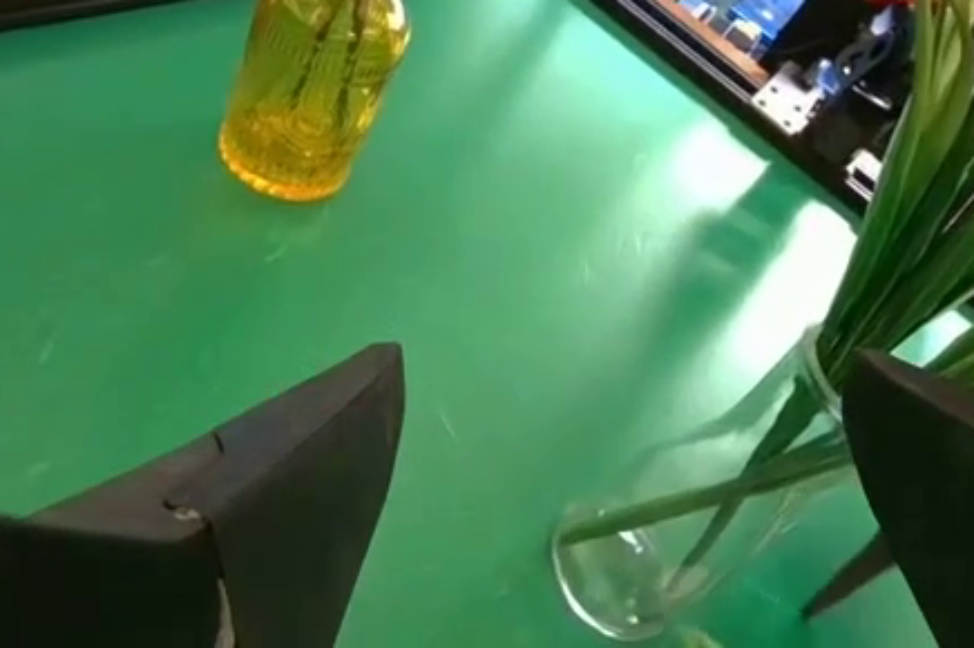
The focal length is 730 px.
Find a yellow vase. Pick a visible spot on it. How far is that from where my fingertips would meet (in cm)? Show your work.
Where the fingertips would meet: at (602, 382), depth ≈ 11.0 cm
Yellow vase: at (329, 36), depth ≈ 29.3 cm
Ahead = object depth − fingertip depth = 29.3 − 11.0 = 18.3 cm
Right of the fingertips ≈ -9.4 cm
Down from the fingertips ≈ -10.8 cm
Distance = √(ahead² + right² + down²) = √(18.3² + (-9.4)² + (-10.8)²) = 23.2 cm
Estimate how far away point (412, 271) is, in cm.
36.8
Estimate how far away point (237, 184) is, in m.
0.352
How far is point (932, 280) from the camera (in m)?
0.183
